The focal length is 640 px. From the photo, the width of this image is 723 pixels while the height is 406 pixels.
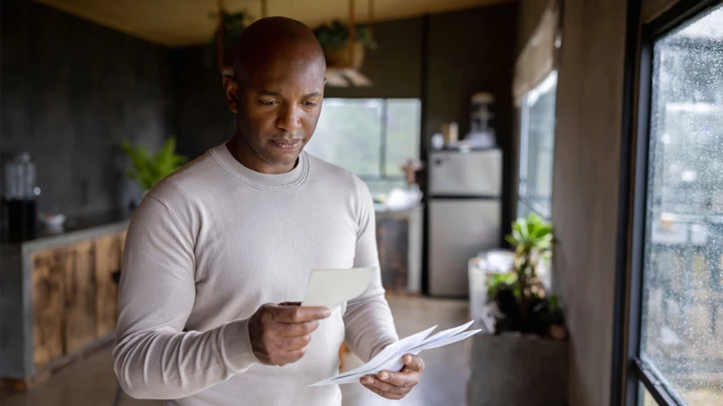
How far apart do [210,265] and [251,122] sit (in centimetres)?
29

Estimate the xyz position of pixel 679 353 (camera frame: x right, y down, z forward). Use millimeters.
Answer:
(910, 430, 1846)

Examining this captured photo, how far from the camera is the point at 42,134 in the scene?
5.04 meters

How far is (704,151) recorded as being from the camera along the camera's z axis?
1.67 metres

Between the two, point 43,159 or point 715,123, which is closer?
point 715,123

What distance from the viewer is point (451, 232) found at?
6.43m

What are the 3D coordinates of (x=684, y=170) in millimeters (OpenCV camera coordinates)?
(913, -92, 1822)

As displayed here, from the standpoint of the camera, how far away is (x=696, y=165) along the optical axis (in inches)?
68.3

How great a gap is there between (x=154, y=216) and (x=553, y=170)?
321 cm

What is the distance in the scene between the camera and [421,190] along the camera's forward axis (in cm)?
691

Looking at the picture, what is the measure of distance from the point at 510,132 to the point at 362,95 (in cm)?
164

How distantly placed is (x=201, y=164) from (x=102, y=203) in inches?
202

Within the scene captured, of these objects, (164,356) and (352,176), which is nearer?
(164,356)

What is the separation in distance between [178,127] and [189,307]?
654 cm

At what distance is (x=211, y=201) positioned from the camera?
1.25m

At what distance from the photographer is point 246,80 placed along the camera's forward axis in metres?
1.22

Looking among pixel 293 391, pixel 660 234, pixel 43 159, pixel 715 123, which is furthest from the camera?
pixel 43 159

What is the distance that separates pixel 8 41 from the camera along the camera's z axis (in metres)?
4.63

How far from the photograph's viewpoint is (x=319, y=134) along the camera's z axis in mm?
7578

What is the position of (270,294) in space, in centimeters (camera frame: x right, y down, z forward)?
(-18, 18, 127)

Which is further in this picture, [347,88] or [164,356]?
[347,88]

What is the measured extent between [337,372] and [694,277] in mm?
1014

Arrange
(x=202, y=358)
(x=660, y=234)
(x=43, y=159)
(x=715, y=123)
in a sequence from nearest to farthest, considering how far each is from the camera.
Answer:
(x=202, y=358), (x=715, y=123), (x=660, y=234), (x=43, y=159)
